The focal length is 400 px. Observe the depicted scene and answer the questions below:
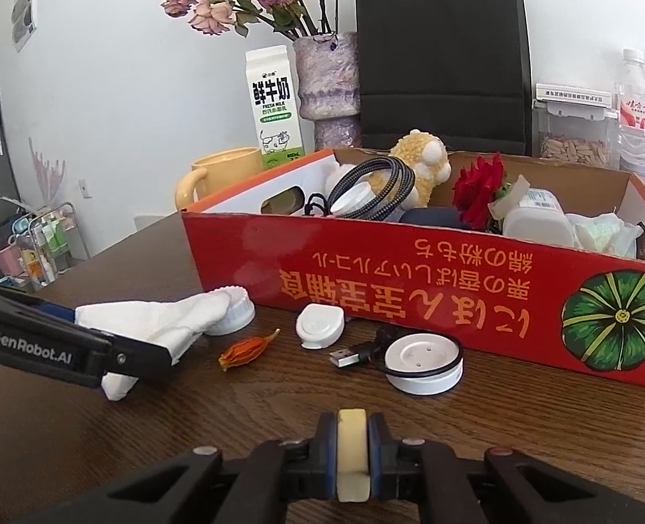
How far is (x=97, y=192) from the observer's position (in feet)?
4.739

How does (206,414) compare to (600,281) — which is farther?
(206,414)

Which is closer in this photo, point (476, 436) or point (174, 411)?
point (476, 436)

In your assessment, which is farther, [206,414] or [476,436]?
[206,414]

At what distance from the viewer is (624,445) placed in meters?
0.130

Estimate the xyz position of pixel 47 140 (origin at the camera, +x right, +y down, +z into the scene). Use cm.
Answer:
(-133.6, -65.0, 157.7)

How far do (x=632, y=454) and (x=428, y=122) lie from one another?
0.526 m

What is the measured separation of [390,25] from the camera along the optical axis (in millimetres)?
533

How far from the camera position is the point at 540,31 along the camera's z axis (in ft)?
1.618

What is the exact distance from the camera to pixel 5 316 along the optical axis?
0.370ft

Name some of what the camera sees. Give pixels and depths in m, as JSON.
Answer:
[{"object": "cloth", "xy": [155, 321], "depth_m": 0.223}, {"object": "small cream block", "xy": [352, 451], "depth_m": 0.103}, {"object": "wood table", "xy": [569, 451], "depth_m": 0.137}]

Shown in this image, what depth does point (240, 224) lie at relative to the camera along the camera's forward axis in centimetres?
25.8

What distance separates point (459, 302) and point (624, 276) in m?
0.086

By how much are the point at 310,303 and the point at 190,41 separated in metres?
0.941

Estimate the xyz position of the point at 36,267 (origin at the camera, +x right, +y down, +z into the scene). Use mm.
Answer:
(-1383, -36, 1601)

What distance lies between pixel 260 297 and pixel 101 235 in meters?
1.575

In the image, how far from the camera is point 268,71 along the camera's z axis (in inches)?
24.07

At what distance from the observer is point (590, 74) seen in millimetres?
476
